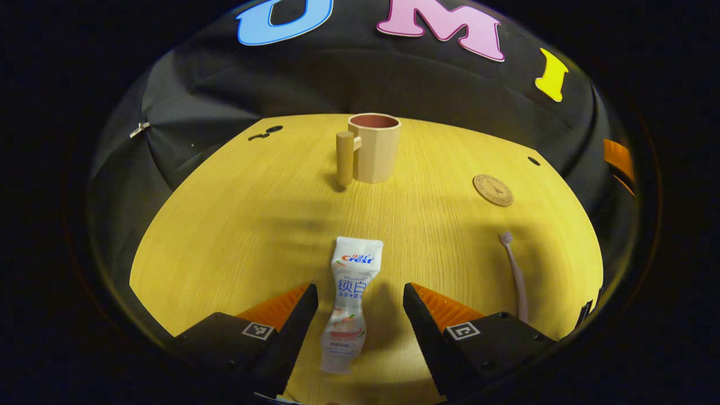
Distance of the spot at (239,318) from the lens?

about 6.6 cm

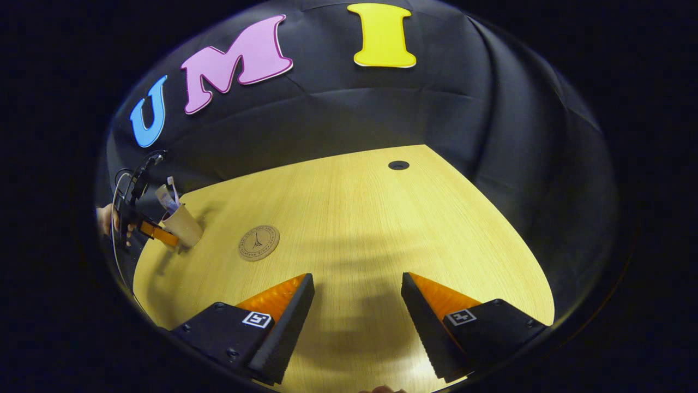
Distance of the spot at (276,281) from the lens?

about 21.0 cm

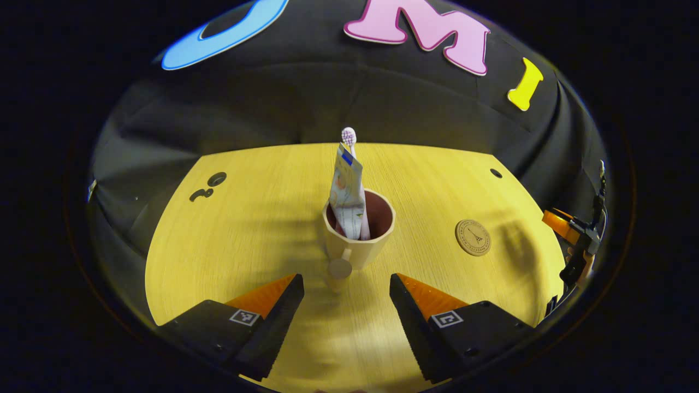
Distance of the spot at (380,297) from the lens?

about 19.3 cm

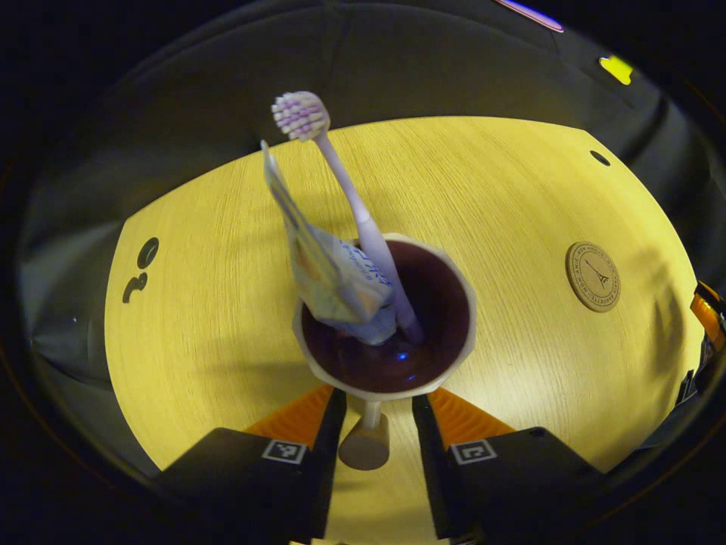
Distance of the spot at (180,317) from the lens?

about 19.6 cm

